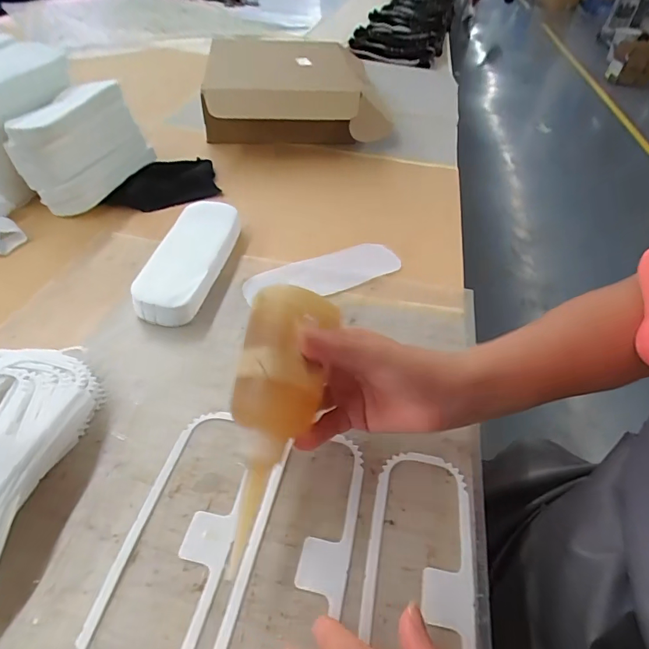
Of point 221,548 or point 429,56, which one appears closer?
point 221,548

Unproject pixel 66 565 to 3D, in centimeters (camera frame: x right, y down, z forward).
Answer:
(-16.7, 15.7, 27.9)

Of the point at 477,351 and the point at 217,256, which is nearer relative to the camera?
the point at 477,351

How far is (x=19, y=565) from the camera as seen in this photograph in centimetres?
27.7

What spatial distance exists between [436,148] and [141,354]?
2.339 ft

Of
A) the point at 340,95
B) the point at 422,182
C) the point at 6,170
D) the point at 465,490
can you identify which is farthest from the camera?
the point at 422,182

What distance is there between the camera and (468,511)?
316mm

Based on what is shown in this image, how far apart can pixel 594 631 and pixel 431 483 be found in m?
0.124

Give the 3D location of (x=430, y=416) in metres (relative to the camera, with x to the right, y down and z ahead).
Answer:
(0.075, 0.066, 0.306)

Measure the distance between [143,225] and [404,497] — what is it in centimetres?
44.7

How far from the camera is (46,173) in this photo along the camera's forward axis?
51.9 cm

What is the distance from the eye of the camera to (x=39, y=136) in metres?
0.493

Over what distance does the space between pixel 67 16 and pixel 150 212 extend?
3.201ft

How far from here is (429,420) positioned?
1.006 ft

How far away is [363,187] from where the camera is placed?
2.747ft

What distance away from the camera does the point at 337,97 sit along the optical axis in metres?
0.693

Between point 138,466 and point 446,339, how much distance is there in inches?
11.94

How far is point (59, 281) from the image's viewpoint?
46.7 cm

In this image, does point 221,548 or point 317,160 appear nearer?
point 221,548

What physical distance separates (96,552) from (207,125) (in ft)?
1.985

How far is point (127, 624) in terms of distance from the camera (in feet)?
0.852

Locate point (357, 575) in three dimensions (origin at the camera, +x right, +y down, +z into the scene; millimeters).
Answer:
(22, 165, 282)

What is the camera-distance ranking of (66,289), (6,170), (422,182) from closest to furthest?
(66,289) → (6,170) → (422,182)
